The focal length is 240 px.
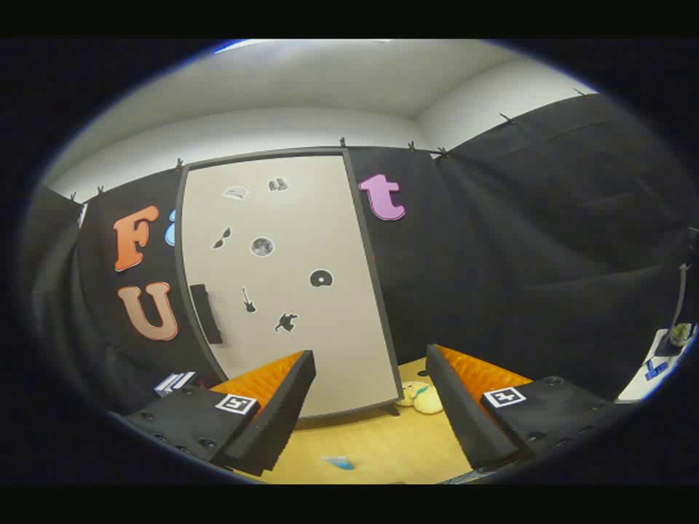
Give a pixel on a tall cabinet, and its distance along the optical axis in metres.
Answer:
[285,284], 0.444 metres

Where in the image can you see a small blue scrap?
(339, 461)

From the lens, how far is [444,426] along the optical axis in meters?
0.424

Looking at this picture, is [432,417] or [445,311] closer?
[432,417]

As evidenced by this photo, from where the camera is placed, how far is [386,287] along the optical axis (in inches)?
46.79

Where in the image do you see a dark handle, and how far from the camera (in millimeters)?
(206, 313), 376 millimeters

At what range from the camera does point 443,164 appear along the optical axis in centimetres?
127.4

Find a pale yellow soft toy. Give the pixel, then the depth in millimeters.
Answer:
(421, 397), 540 millimeters

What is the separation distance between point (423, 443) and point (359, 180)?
1350 mm

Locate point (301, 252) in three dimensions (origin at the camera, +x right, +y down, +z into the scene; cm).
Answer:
(-9.3, -2.2, 45.8)

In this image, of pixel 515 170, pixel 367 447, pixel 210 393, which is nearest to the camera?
pixel 210 393

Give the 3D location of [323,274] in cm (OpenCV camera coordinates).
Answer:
(-5.1, 2.7, 46.5)

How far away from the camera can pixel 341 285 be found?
473 mm

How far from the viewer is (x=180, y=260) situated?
38.3cm

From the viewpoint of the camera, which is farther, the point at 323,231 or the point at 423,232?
the point at 423,232

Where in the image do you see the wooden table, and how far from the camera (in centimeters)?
(376,444), 39.9 centimeters

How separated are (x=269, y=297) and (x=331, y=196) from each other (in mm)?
266

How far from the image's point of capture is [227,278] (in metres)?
0.412

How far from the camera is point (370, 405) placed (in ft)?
1.554

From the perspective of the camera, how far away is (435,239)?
1265mm

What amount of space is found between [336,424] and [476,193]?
129.7cm

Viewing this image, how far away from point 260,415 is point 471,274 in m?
1.256
